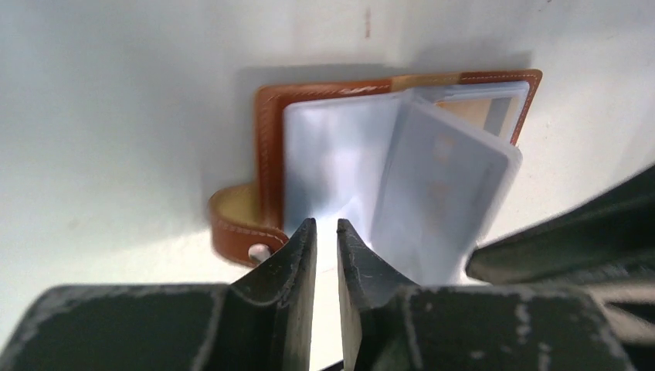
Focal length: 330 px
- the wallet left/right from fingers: Left: 3.1 cm.
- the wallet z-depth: 13.6 cm.
